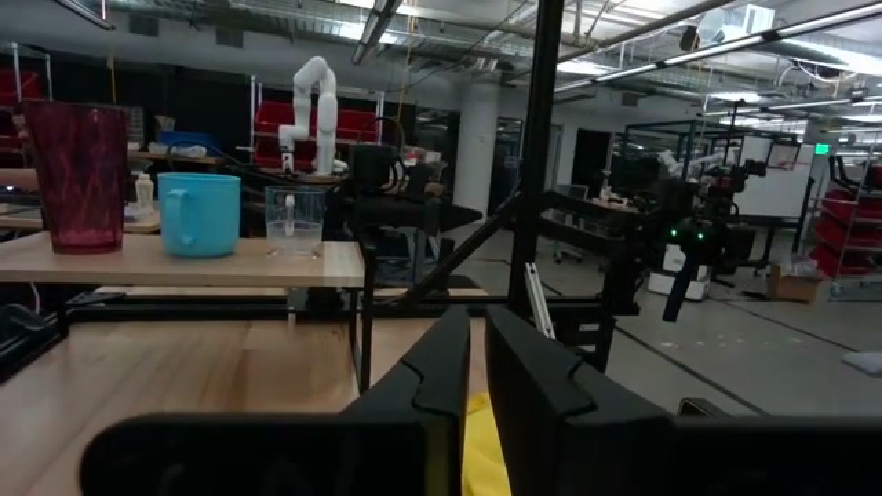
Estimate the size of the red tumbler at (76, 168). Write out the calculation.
Actual size ≈ 15.5 cm
Edges: (74, 106), (81, 253)
Apparent size = √((81 - 74)² + (253 - 106)²) = 147 px
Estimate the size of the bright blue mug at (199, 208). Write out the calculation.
Actual size ≈ 9.2 cm
Edges: (199, 174), (199, 256)
Apparent size = 256 - 174 = 82 px
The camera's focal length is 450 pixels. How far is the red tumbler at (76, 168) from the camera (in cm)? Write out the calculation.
Distance = focal length · actual size / apparent size = 450 · 15.5 / 147 = 47.4 cm
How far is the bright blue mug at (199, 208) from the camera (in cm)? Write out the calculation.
Distance = focal length · actual size / apparent size = 450 · 9.2 / 82 = 50.5 cm
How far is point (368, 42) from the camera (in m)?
4.408
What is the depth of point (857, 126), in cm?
450.7
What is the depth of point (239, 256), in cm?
52.5
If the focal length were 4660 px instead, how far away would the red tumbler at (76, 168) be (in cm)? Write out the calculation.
Distance = focal length · actual size / apparent size = 4660 · 15.5 / 147 = 491.4 cm
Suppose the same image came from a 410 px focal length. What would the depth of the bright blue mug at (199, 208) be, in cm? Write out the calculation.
Distance = focal length · actual size / apparent size = 410 · 9.2 / 82 = 46.0 cm
